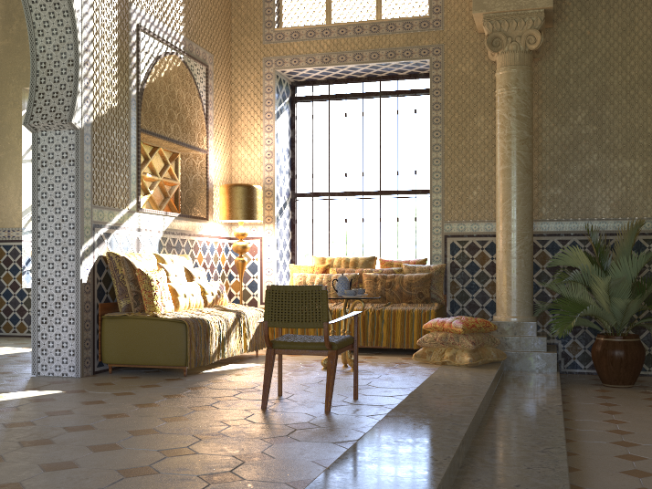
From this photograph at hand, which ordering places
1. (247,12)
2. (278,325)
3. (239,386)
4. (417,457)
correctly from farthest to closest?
(247,12) → (239,386) → (278,325) → (417,457)

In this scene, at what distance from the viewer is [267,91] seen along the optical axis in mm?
14789

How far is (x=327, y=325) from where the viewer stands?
304 inches

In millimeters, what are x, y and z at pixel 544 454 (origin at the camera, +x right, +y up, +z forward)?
(1817, -1749, 6672)

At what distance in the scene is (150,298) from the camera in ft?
34.0

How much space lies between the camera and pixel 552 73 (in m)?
13.5

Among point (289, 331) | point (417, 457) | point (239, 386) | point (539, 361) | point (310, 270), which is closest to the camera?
point (417, 457)

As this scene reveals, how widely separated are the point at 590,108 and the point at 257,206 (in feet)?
18.8

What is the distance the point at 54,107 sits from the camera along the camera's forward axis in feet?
33.1

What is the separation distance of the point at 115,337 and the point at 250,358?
2475mm

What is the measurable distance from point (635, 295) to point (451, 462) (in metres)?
7.20

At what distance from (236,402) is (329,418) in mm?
1270

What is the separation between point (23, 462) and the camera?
5.65 m

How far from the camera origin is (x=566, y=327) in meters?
11.0

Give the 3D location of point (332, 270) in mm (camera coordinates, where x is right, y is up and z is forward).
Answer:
(117, -450, 13890)

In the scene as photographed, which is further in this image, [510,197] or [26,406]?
[510,197]

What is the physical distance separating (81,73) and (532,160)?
6.91 m

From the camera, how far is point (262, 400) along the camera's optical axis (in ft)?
25.7

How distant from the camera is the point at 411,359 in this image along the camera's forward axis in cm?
1201

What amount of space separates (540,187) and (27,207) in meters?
9.97

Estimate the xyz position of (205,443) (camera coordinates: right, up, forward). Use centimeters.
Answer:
(-93, -155, 623)

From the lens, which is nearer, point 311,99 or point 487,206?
point 487,206

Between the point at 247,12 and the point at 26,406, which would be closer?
the point at 26,406
